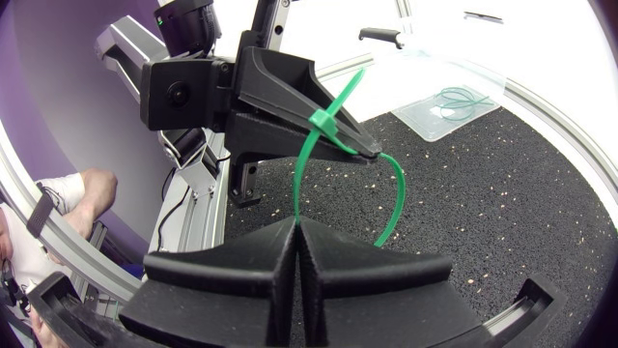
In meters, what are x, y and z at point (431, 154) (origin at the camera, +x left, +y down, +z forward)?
(-0.203, -0.014, 0.298)

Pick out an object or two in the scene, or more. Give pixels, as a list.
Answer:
- green cable tie (323, 120)

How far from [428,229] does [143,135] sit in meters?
1.600

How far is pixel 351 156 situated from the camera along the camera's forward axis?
0.089m

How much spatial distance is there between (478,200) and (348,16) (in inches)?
27.27

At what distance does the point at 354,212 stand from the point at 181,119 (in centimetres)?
23.2

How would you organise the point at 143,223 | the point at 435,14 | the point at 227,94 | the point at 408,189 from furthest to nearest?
the point at 143,223
the point at 435,14
the point at 408,189
the point at 227,94

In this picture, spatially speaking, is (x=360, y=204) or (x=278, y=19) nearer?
(x=278, y=19)

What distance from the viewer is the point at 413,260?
3.9 cm

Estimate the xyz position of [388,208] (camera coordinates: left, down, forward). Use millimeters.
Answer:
(-113, 58, 261)

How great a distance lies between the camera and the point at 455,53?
496 millimetres

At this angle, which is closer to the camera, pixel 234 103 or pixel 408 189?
pixel 234 103

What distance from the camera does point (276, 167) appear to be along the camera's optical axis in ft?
1.353

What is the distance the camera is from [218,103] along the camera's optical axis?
12.8 centimetres

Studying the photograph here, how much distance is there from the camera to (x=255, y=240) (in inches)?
2.50

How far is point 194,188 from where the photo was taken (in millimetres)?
388

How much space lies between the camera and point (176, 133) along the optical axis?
14.12 inches

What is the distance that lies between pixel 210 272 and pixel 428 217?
0.261 metres
